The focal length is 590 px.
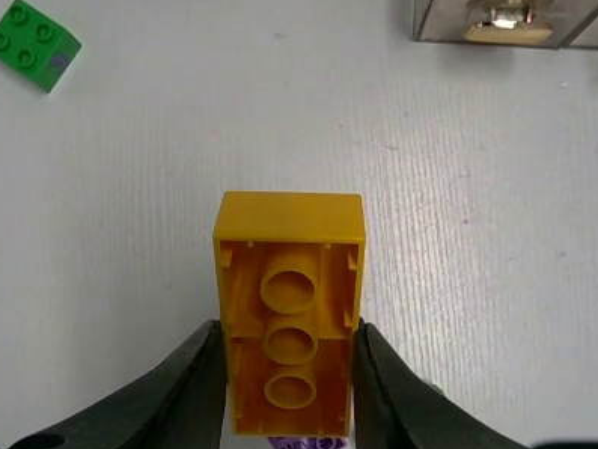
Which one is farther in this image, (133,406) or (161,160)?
(161,160)

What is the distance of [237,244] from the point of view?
12.6cm

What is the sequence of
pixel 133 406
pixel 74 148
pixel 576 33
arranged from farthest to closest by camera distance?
pixel 74 148, pixel 576 33, pixel 133 406

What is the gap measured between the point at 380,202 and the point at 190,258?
104 mm

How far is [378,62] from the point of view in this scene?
32.0 centimetres

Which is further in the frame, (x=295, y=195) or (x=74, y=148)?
(x=74, y=148)

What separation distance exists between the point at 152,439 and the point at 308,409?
74 millimetres

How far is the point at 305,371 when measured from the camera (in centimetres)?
14.0

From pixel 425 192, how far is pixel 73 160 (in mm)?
187

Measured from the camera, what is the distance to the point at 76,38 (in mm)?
318

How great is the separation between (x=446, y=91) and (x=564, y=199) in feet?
0.28

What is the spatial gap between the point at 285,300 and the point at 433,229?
195 mm

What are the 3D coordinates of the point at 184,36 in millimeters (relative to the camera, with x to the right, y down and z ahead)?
(-61, -99, 324)

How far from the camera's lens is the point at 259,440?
300 millimetres

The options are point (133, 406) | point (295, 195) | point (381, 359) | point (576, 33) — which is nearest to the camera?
point (133, 406)

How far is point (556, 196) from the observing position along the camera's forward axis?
12.20 inches

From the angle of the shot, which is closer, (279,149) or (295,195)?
(295,195)

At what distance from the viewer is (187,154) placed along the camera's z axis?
317mm

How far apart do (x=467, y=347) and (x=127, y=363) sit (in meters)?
0.18

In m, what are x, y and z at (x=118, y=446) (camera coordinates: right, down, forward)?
(-0.022, 0.027, 0.071)

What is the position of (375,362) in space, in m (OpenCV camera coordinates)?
(0.015, 0.027, 0.112)

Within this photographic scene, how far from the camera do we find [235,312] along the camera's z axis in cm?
13.3

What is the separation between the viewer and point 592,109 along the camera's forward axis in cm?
31.5
